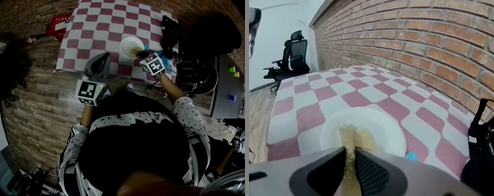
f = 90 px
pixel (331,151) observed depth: 83 mm
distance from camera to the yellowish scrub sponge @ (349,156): 97 mm
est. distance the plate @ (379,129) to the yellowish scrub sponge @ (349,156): 100 mm
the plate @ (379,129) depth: 187 mm
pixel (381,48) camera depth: 586 mm
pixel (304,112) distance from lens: 189 mm
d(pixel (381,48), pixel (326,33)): 1282 mm
